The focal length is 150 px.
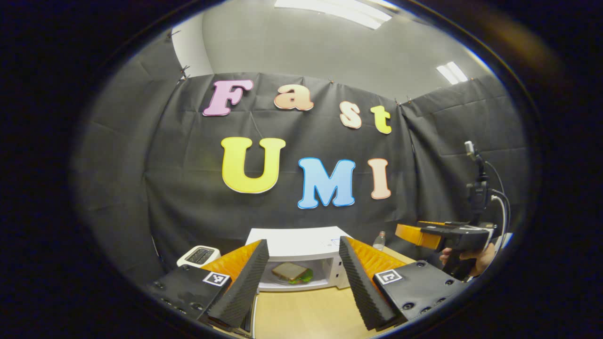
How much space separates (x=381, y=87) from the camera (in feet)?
4.49

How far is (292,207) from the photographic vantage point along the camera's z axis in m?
0.78

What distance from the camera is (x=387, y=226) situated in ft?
2.88

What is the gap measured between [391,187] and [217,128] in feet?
4.01

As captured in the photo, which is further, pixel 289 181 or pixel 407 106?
pixel 407 106

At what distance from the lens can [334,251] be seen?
1.434ft

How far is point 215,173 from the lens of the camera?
2.279ft

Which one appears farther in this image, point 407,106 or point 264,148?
point 407,106

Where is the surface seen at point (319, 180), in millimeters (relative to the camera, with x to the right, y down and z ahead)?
(105, 47, 847)

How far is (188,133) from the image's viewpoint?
677mm

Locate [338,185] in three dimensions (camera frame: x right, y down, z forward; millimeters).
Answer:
(224, 84, 868)

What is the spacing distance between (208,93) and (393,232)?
1.72 m

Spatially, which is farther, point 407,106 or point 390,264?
point 407,106

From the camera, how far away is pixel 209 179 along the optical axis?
680mm

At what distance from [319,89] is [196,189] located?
3.571ft

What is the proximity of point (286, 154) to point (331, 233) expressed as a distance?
1.730 ft

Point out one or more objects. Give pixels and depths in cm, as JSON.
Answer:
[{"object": "sandwich", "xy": [289, 270], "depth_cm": 54.8}, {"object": "white toaster", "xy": [199, 255], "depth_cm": 41.9}, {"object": "white microwave", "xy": [301, 238], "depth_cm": 56.5}]

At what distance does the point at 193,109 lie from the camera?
70.8 cm
